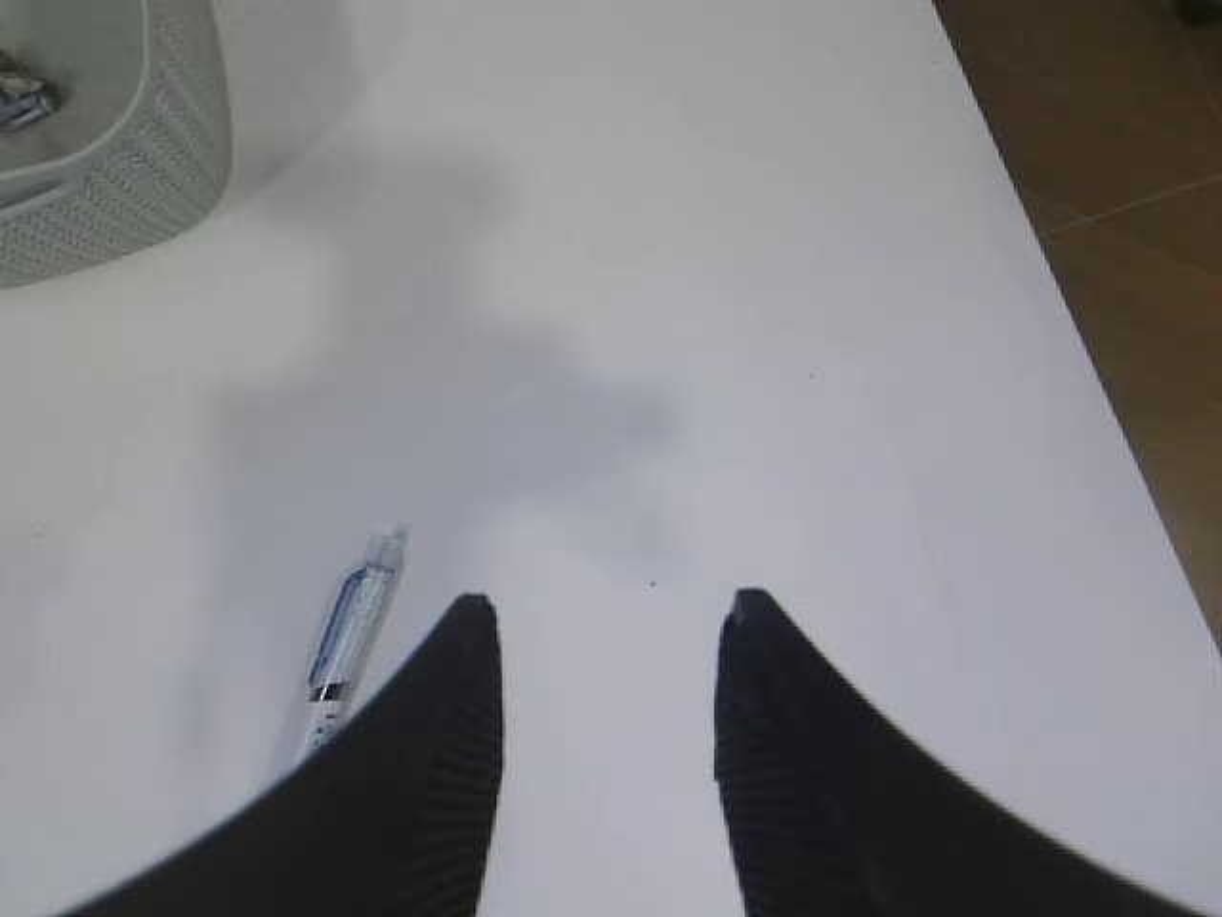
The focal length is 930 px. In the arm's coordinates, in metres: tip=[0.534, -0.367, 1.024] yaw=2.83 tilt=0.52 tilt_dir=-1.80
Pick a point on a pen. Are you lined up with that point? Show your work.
Pen: at (363, 600)
Where the gripper would land: (620, 543)
Gap right in the picture ~ -0.094 m
Gap up in the picture ~ -0.020 m
Picture right, in the arm's axes = (cos(yaw), sin(yaw)) = (cos(2.83), sin(2.83)) = (-0.952, 0.307)
Picture up, in the arm's axes = (-sin(yaw), cos(yaw)) = (-0.307, -0.952)
Move = gap right * picture right + gap up * picture up = -0.094 * (-0.952, 0.307) + (-0.020) * (-0.307, -0.952) = (0.096, -0.010) m
Goal = tip + move = (0.534, -0.367) + (0.096, -0.010) = (0.630, -0.377) m
Length of the move = sqrt(0.096**2 + (-0.010)**2) = 0.097 m
Lined up (within 0.02 m)? 0.097 >= 0.02, so no
